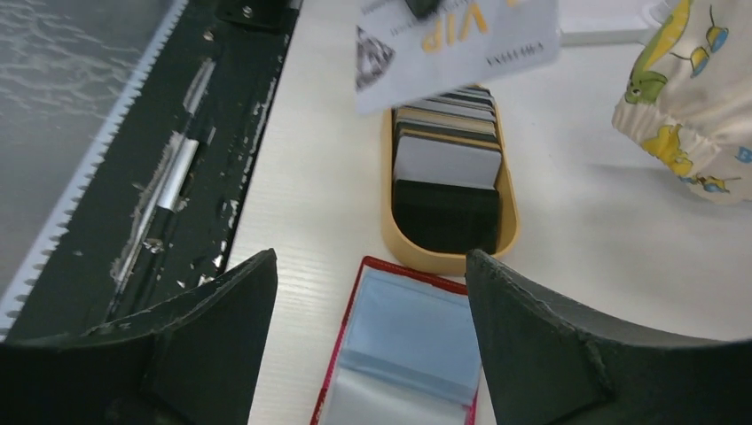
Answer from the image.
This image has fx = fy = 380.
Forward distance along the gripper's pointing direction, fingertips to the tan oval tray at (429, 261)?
6.7cm.
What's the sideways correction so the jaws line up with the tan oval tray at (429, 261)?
That's 4.2cm right.
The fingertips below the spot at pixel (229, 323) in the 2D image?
No.
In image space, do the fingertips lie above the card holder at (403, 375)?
Yes.
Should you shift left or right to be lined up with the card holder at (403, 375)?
Should be right.
